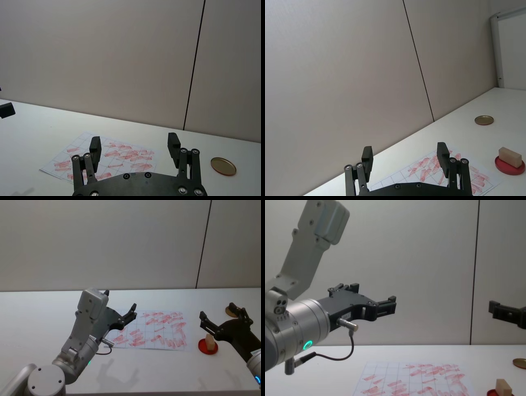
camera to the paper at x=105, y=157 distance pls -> ~50.0 centimeters.
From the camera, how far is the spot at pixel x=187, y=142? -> ~57.8 centimeters.
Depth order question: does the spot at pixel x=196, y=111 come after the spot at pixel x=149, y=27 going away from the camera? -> Yes.
